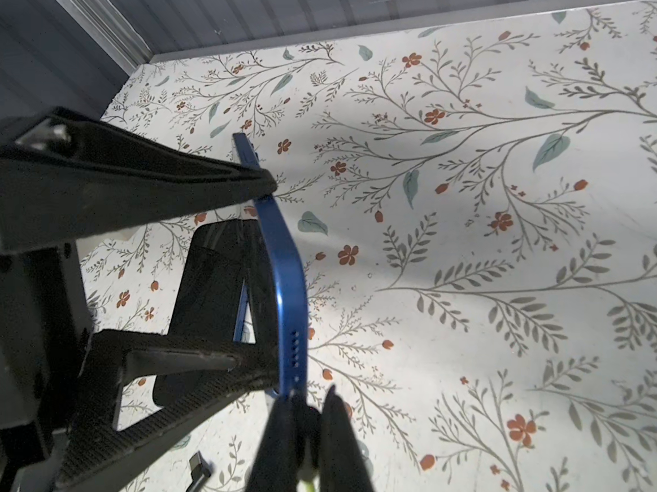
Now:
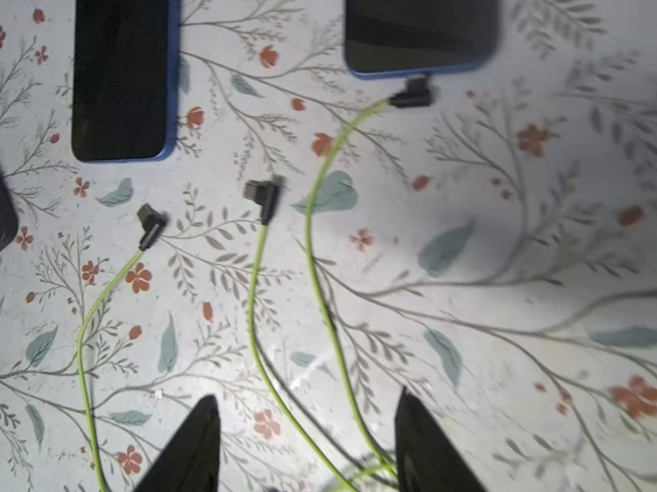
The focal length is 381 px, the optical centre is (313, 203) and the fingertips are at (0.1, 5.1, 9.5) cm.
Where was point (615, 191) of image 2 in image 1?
out of view
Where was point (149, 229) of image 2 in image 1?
[196, 479]
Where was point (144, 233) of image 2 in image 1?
[191, 482]
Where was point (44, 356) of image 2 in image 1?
out of view
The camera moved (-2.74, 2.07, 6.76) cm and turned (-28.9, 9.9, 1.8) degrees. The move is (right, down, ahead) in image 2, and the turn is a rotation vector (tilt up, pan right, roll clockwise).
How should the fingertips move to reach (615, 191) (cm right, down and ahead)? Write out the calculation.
In image 1: out of view, so can't triangulate
Depth by eye ≈ 16.0 cm
Right of the camera = (x - centre x) * depth / focal length = (615 - 313) * 16.0 / 381 = 12.7 cm
Down from the camera = (y - centre y) * depth / focal length = (191 - 203) * 16.0 / 381 = -0.5 cm
Offset = (right, down, depth) - fingertips = (12.7, -0.5, 16.0) - (0.1, 5.1, 9.5) = (12.6, -5.6, 6.5) cm
Is that point where the fingertips would close? no
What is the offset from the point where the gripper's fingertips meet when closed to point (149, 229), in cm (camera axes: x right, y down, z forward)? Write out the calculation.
In image 1: (196, 479)
Lens distortion: small, but non-square pixels can throw off triangulation
Depth by eye ≈ 21.5 cm
Right of the camera = (x - centre x) * depth / focal length = (149 - 313) * 21.5 / 381 = -9.3 cm
Down from the camera = (y - centre y) * depth / focal length = (229 - 203) * 21.5 / 381 = 1.5 cm
Offset = (right, down, depth) - fingertips = (-9.3, 1.5, 21.5) - (0.1, 5.1, 9.5) = (-9.4, -3.6, 12.0) cm
Is that point where the fingertips would close? no
